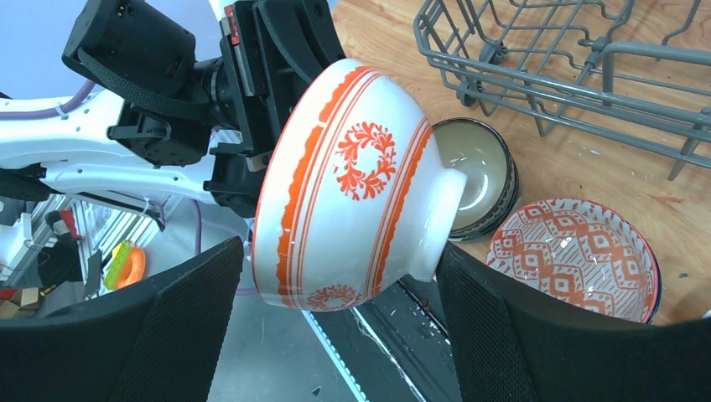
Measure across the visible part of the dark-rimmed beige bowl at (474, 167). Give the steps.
Physical size ≈ 10.6 cm
Edges: (470, 119), (488, 233)
Size in pixels = √((488 − 470)² + (233 − 119)²) = 115 px
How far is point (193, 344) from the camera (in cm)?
10.6
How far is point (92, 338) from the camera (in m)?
0.065
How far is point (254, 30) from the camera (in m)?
0.203
